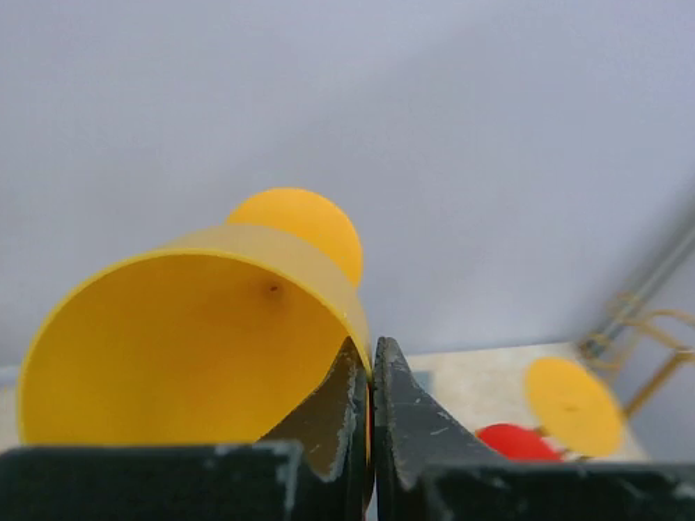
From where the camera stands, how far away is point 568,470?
3.3 cm

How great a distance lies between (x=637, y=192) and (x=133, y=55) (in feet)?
2.047

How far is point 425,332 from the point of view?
804mm

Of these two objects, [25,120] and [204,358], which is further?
[25,120]

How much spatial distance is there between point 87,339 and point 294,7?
37.3cm

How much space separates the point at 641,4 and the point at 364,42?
275 millimetres

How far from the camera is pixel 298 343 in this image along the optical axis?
0.202m

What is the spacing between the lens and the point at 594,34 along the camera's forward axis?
52.4 centimetres

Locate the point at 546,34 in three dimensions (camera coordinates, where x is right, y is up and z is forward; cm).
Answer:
(18.9, 21.4, 51.3)

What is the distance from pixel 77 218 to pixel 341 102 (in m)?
0.272

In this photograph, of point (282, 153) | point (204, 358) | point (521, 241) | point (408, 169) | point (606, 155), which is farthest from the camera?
point (521, 241)

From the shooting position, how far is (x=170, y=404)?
0.573 feet

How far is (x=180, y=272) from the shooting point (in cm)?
17.3

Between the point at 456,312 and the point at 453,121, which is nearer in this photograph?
the point at 453,121

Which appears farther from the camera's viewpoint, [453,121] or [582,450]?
[453,121]

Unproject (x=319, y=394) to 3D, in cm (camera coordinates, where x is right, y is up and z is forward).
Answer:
(-0.5, -2.6, 10.3)

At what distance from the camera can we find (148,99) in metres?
0.463

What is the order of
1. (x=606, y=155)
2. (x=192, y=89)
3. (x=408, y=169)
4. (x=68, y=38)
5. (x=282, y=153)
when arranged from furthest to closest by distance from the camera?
(x=606, y=155), (x=408, y=169), (x=282, y=153), (x=192, y=89), (x=68, y=38)

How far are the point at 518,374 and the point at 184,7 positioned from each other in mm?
680

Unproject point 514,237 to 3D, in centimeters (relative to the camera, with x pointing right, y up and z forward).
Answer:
(22.1, 3.0, 71.0)

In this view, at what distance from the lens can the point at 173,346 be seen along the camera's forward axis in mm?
181

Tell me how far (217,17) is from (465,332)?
575 mm

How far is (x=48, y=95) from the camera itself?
17.28 inches
